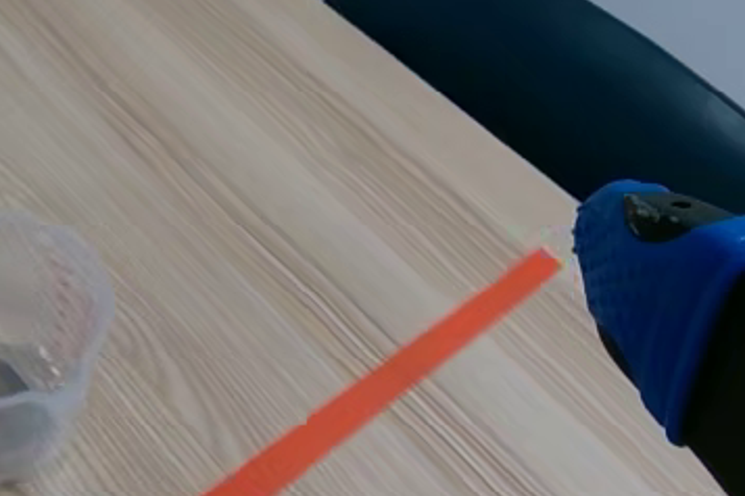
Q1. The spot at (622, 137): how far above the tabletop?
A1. approx. 1.1 inches

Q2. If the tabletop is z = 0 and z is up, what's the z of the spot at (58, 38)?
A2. approx. 0.0 inches

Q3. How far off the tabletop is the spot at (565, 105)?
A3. approx. 0.9 inches

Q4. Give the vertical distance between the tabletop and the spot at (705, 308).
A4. approx. 11.5 inches

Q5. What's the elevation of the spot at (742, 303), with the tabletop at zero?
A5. approx. 11.7 inches

